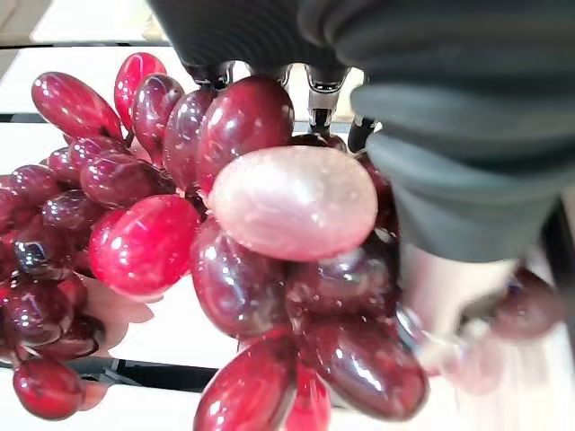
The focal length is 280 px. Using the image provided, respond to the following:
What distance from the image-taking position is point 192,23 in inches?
2.50

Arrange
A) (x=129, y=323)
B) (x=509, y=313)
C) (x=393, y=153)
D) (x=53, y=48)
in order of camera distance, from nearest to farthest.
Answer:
(x=393, y=153)
(x=509, y=313)
(x=129, y=323)
(x=53, y=48)

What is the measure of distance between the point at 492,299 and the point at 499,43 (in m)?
0.058

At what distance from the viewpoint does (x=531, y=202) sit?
52mm

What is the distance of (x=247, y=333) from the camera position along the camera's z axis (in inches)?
3.14

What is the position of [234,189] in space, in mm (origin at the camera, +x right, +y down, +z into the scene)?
(-14, -10, 67)

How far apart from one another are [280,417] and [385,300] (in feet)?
0.157

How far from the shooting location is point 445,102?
0.147 feet

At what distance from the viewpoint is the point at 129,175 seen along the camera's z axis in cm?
10.3

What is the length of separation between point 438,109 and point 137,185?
0.100 m

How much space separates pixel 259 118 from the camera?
0.076m

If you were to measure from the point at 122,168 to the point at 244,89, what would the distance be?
0.057 m

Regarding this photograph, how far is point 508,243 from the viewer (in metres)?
0.058

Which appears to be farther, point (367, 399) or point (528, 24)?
point (367, 399)

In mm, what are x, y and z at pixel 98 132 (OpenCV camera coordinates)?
(-87, -45, 127)

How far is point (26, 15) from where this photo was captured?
245 millimetres

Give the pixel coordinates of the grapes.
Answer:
(143, 242)

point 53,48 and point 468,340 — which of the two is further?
point 53,48
